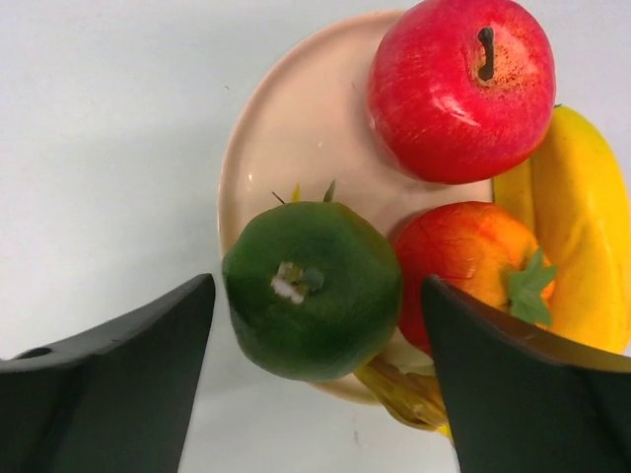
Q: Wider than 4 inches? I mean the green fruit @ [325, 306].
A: No
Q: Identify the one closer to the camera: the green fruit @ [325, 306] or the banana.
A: green fruit
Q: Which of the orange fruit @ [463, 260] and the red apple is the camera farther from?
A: orange fruit
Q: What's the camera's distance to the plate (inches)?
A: 8.0
